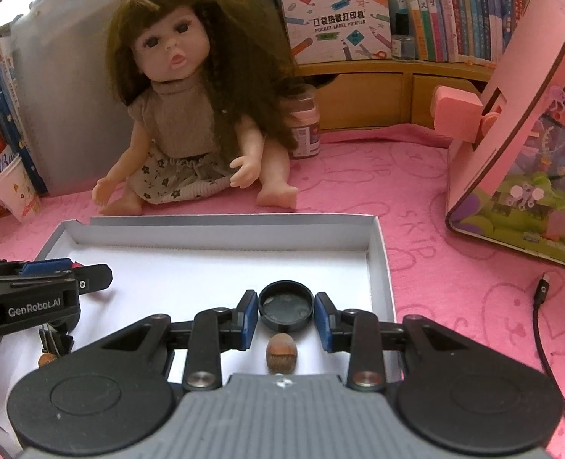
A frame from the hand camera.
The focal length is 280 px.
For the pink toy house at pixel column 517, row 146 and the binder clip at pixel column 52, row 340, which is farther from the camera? It would be the binder clip.
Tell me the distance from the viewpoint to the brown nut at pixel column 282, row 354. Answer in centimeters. About 14.1 cm.
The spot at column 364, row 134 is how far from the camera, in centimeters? Maybe 30.6 cm.
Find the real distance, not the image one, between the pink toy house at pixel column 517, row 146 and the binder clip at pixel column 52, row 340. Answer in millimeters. It's about 352 mm.
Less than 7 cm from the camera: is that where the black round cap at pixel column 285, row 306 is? No
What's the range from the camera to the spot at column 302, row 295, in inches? Somewhere near 6.3 in.
